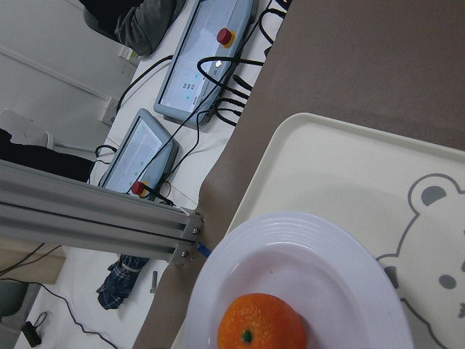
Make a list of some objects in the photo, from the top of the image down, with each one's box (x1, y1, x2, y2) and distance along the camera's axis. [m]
- cream bear tray: [230, 113, 465, 349], 0.267 m
- white plate: [185, 212, 413, 349], 0.226 m
- dark plaid umbrella: [97, 255, 149, 310], 0.661 m
- orange fruit: [217, 294, 306, 349], 0.229 m

